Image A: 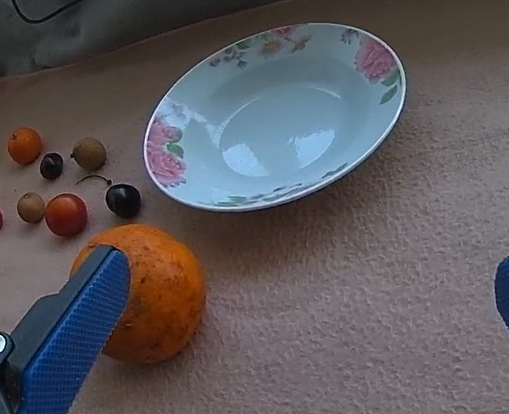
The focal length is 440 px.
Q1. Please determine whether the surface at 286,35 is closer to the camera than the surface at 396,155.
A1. Nope.

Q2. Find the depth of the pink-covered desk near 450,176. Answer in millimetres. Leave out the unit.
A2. 229

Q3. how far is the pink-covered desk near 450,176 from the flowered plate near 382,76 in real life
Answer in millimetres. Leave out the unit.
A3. 82

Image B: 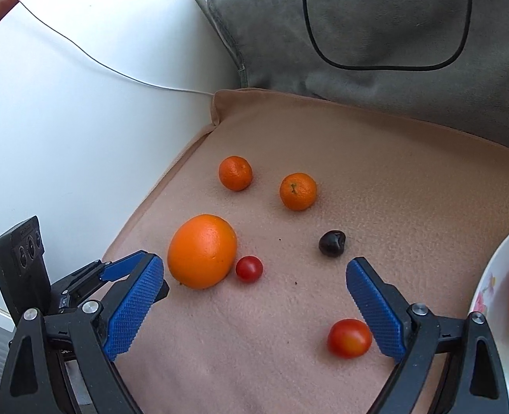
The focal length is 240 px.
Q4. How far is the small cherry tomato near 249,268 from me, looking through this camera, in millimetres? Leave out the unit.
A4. 212

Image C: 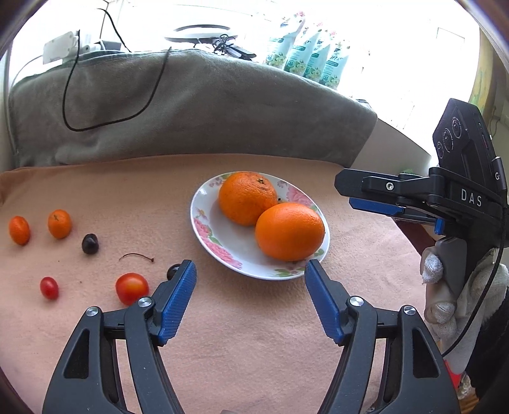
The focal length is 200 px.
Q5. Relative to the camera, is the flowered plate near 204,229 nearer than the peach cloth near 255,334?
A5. Nope.

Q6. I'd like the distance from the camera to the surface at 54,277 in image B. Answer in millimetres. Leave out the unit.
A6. 274

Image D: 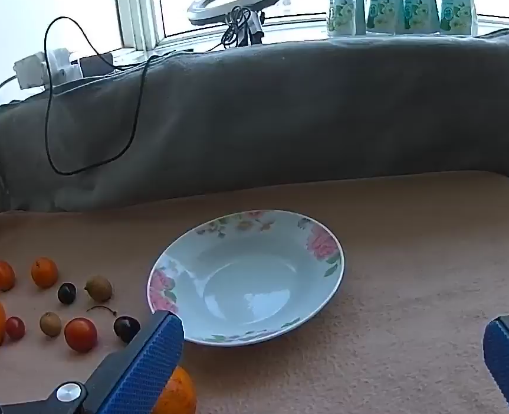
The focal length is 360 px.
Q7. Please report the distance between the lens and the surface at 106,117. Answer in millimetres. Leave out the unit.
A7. 440

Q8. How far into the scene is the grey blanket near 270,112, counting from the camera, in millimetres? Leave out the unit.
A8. 411

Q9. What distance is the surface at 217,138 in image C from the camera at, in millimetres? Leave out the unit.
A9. 311

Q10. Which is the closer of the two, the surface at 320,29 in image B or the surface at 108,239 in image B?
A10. surface at 320,29 in image B

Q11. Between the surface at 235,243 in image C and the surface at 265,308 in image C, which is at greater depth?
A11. surface at 235,243 in image C

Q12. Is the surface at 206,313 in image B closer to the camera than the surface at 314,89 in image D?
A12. Yep.

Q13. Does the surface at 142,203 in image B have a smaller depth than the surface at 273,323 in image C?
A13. Nope.

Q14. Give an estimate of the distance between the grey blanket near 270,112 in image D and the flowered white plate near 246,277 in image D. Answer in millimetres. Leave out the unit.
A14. 189

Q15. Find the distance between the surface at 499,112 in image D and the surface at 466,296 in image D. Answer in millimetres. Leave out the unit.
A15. 255

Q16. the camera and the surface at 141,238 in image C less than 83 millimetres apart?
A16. Nope.

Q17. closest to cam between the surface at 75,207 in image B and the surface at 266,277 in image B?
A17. surface at 266,277 in image B

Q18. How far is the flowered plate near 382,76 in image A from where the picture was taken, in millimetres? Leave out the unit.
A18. 265

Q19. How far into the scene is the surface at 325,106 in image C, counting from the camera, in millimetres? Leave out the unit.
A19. 336

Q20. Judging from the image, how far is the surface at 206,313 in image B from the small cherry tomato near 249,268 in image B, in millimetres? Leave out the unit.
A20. 67

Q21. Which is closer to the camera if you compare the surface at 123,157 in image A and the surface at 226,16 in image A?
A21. surface at 123,157 in image A

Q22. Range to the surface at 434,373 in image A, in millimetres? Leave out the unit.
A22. 171

